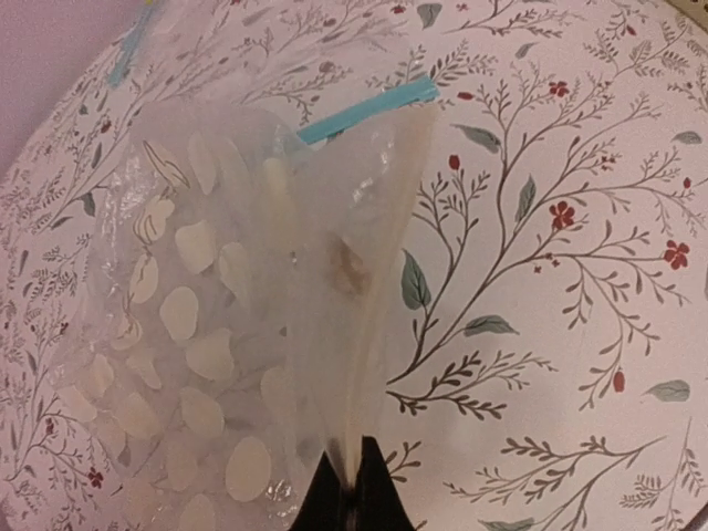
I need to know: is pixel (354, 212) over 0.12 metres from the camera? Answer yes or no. Yes
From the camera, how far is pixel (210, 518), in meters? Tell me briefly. I'd say 0.182 metres.
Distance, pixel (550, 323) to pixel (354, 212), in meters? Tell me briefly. About 0.120 metres.
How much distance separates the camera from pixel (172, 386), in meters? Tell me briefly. About 0.213 metres from the camera.
